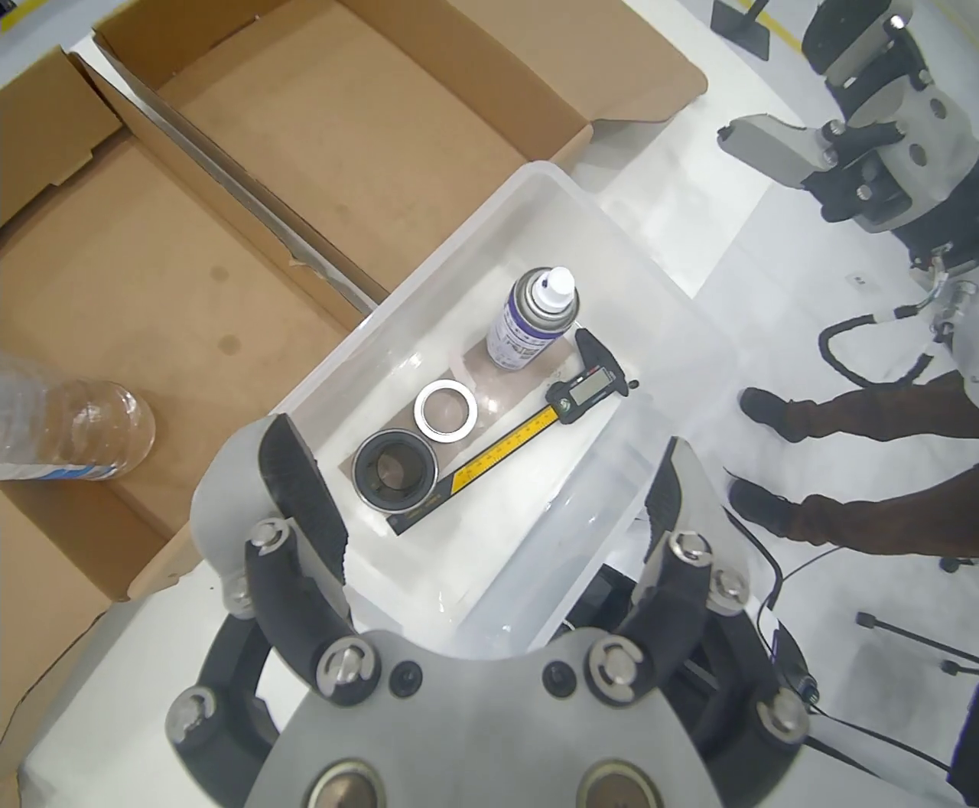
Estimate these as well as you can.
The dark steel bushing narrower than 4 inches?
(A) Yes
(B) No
(A) Yes
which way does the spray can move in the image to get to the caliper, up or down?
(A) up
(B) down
(B) down
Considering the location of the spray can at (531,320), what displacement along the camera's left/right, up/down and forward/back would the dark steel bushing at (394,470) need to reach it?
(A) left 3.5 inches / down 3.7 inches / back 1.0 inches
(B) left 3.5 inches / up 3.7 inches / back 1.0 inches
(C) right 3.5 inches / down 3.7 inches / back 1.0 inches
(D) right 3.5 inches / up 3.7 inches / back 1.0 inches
(D) right 3.5 inches / up 3.7 inches / back 1.0 inches
